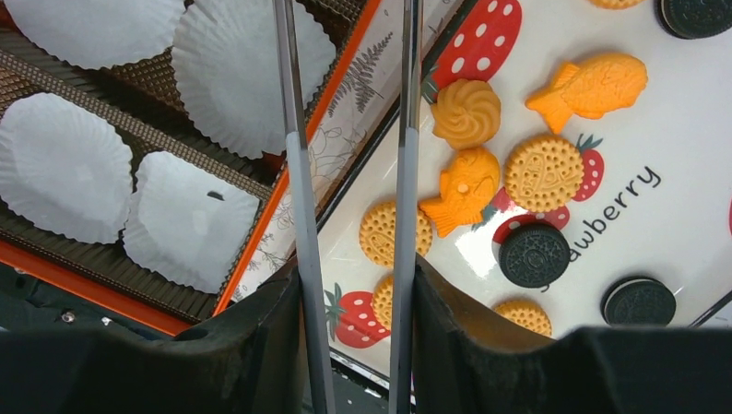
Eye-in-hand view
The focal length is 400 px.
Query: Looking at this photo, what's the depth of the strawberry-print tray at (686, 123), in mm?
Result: 244
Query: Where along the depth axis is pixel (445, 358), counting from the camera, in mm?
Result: 70
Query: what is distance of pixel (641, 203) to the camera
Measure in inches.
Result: 10.4
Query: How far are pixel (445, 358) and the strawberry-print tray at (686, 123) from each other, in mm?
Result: 264
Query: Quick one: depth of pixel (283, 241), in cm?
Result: 28.2
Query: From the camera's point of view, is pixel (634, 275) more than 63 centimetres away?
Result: No.
